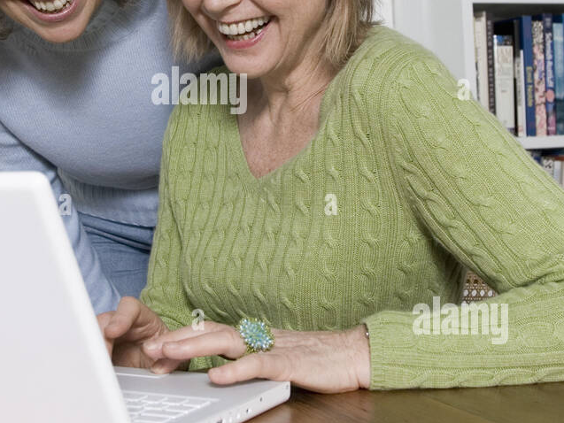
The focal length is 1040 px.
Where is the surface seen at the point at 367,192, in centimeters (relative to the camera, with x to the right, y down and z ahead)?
(10, -2, 125)

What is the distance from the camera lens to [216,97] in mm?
1515

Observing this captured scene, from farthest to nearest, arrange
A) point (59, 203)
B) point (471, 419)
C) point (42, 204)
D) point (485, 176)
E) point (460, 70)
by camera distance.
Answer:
1. point (460, 70)
2. point (59, 203)
3. point (485, 176)
4. point (471, 419)
5. point (42, 204)

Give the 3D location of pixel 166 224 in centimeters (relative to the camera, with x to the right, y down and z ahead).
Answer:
(-16, 2, 148)

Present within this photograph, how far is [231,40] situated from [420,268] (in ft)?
1.23

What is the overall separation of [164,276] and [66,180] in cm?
57

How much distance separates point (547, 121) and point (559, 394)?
196 cm

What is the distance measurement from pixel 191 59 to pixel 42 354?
869 mm

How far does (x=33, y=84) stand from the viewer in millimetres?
1709

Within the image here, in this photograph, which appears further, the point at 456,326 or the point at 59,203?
the point at 59,203

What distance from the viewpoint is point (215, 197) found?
1.41 m

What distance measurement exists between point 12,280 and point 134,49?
3.38ft

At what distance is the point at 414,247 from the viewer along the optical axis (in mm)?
1258

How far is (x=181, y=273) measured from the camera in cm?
144

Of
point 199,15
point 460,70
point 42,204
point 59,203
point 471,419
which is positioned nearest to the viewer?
point 42,204

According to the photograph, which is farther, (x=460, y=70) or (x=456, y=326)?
(x=460, y=70)

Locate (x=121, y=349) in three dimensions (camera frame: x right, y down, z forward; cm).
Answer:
(-19, 16, 125)

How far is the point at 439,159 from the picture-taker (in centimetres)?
113

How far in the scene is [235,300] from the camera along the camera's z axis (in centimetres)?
135

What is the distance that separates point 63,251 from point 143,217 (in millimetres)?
1224

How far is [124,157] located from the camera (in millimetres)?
1746

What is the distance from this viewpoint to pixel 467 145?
111cm

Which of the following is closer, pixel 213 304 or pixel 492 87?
pixel 213 304
